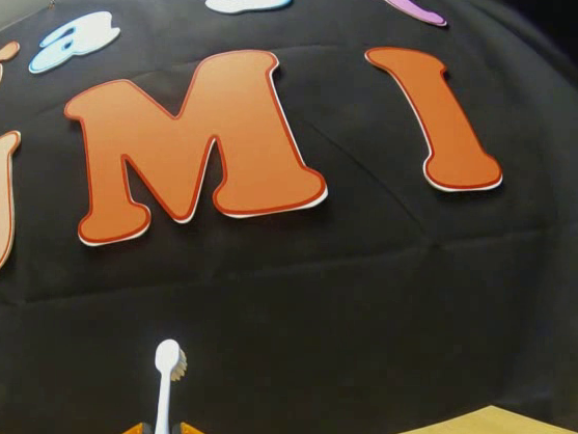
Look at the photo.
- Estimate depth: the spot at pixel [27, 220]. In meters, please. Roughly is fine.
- Looks like 0.44 meters.
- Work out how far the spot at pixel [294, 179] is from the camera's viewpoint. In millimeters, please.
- It's roughly 455 millimeters from the lens.
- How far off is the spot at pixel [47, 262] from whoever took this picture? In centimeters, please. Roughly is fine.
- About 43 centimeters.
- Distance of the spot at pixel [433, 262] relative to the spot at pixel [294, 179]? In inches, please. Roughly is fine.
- I'd say 9 inches.
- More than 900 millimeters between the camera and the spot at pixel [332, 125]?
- nope
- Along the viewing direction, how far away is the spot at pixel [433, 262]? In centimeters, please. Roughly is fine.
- 45 centimeters or so.
